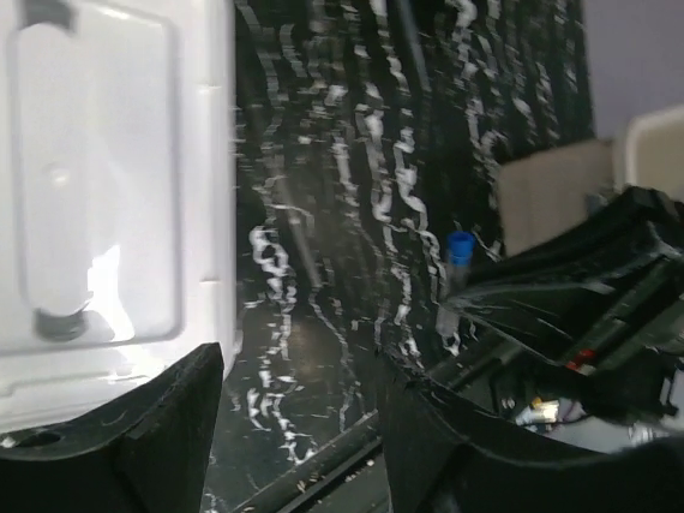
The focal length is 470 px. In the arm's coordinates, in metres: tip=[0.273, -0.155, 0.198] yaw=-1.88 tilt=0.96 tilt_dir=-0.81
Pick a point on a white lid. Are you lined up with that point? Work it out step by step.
White lid: at (75, 179)
Spot straight below the gripper: (133, 304)
Gap right in the image ~ -0.034 m
Gap up in the image ~ 0.078 m
Image right, in the arm's axes = (cos(yaw), sin(yaw)) = (cos(-1.88), sin(-1.88)) = (-0.304, -0.953)
Image up, in the arm's axes = (-sin(yaw), cos(yaw)) = (0.953, -0.304)
Move = gap right * image right + gap up * image up = -0.034 * (-0.304, -0.953) + 0.078 * (0.953, -0.304) = (0.085, 0.009) m
Target = tip + move = (0.273, -0.155) + (0.085, 0.009) = (0.358, -0.146) m
Length of the move = sqrt(0.085**2 + 0.009**2) = 0.085 m
Lined up (within 0.02 m)? 0.085 >= 0.02, so no
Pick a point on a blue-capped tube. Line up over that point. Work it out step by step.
Blue-capped tube: at (461, 243)
Spot straight below the gripper: (133, 304)
Gap right in the image ~ 0.159 m
Gap up in the image ~ 0.041 m
Image right, in the arm's axes = (cos(yaw), sin(yaw)) = (cos(-1.88), sin(-1.88)) = (-0.304, -0.953)
Image up, in the arm's axes = (-sin(yaw), cos(yaw)) = (0.953, -0.304)
Move = gap right * image right + gap up * image up = 0.159 * (-0.304, -0.953) + 0.041 * (0.953, -0.304) = (-0.009, -0.164) m
Target = tip + move = (0.273, -0.155) + (-0.009, -0.164) = (0.264, -0.319) m
Length of the move = sqrt((-0.009)**2 + (-0.164)**2) = 0.164 m
Lined up to begin with (within 0.02 m)? 0.164 >= 0.02, so no
